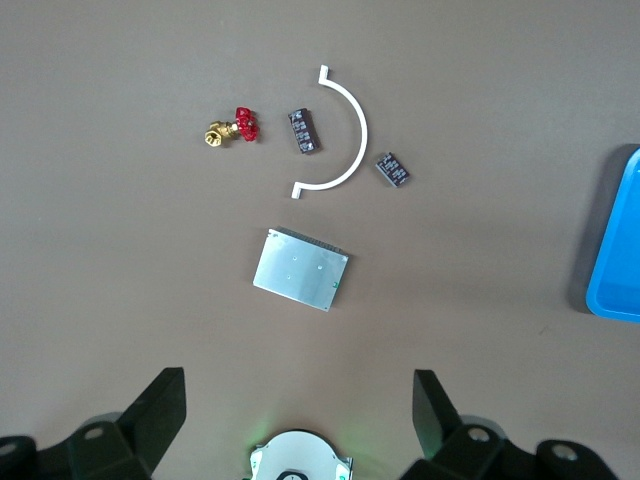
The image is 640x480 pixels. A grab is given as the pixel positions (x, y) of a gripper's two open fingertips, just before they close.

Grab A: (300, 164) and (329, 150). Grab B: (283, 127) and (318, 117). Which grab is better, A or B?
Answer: B

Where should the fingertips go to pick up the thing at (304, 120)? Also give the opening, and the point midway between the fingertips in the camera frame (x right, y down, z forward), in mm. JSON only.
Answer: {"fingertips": [[290, 136], [318, 126]], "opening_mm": 46, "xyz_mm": [-28, -172, 592]}

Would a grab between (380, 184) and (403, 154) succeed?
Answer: Yes

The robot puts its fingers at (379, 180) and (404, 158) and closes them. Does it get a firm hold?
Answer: Yes

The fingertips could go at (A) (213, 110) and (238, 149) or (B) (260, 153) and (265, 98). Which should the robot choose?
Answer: A

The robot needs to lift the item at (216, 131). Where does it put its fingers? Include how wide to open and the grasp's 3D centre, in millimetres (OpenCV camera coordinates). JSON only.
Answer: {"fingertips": [[241, 95], [247, 154]], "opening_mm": 87, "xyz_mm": [-120, -182, 594]}

